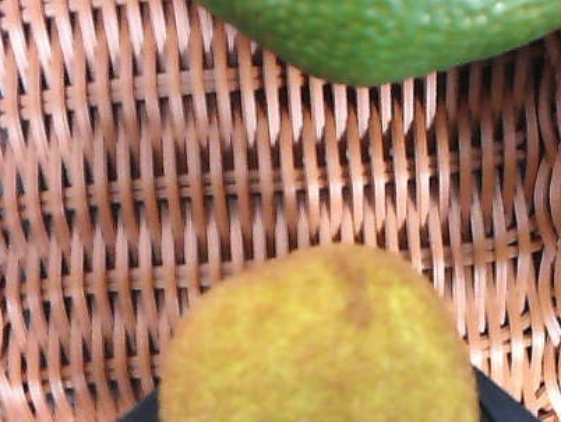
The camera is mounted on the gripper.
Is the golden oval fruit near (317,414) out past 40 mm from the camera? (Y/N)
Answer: Y.
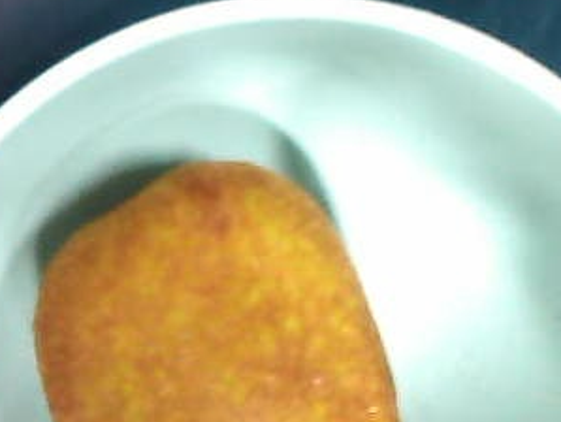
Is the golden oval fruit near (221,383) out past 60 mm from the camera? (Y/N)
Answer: Y.
